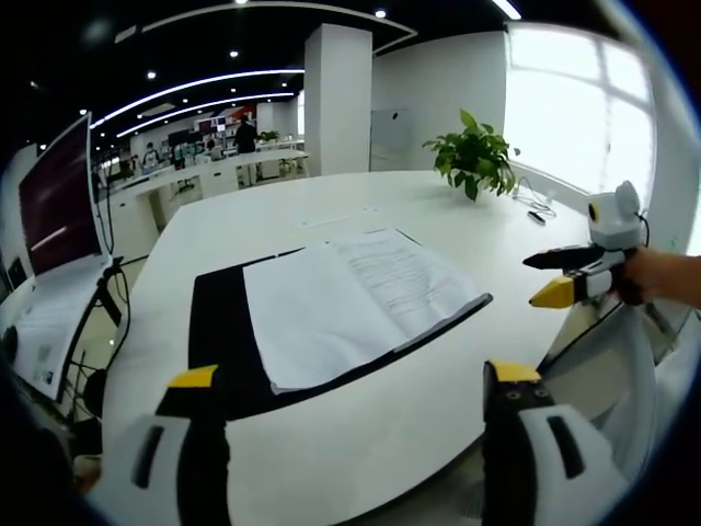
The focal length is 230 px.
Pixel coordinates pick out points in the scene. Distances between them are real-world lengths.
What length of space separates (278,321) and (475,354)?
283 mm

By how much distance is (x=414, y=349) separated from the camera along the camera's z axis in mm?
281

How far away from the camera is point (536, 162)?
1596 mm

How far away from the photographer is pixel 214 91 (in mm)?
3951

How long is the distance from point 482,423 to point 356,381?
0.159 m

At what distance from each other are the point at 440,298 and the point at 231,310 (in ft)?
1.101

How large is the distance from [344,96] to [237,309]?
9.672 feet

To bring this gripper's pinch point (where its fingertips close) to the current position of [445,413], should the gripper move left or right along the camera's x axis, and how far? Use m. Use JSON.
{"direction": "right", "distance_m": 0.098}

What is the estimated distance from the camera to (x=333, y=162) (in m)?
2.758

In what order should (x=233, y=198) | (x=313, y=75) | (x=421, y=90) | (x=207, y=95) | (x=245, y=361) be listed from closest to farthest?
(x=245, y=361) < (x=233, y=198) < (x=313, y=75) < (x=421, y=90) < (x=207, y=95)

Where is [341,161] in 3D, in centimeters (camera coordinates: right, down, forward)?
(-15.5, -131.9, 280.3)

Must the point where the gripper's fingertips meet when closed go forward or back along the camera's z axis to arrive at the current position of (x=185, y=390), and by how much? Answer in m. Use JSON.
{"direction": "back", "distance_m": 0.048}

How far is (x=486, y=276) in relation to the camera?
1.366 ft

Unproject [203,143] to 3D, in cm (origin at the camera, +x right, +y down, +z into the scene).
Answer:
(-310.5, -248.3, 355.5)

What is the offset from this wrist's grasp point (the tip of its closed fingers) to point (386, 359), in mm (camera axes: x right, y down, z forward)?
(38, 62, 152)

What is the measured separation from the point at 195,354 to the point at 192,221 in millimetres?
612

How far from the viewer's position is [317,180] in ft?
3.520

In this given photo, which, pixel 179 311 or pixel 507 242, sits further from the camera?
pixel 507 242

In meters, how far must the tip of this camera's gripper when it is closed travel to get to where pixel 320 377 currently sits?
0.152

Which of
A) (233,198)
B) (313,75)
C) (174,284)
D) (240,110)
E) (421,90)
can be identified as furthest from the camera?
(240,110)

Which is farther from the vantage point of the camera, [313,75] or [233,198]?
[313,75]

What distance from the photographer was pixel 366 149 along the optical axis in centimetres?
290.0

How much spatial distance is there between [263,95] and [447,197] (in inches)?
262.83

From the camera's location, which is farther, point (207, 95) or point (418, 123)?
point (207, 95)

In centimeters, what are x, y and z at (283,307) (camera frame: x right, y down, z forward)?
(-10.8, 6.8, 33.9)

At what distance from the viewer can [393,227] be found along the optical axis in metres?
0.597

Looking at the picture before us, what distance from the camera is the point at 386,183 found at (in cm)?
102.9
